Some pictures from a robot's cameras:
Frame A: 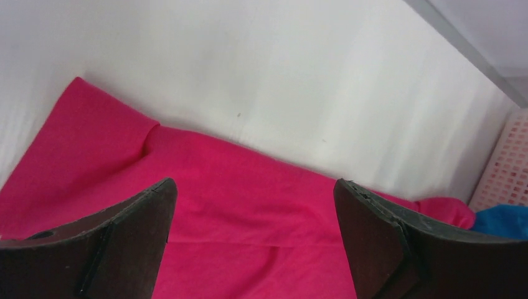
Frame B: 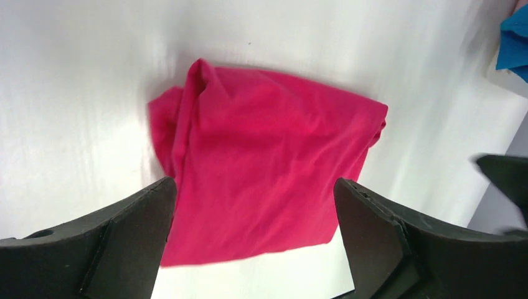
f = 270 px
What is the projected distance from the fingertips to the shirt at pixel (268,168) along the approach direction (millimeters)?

76 mm

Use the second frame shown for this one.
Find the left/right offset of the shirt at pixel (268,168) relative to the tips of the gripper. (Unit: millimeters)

right: 8 mm

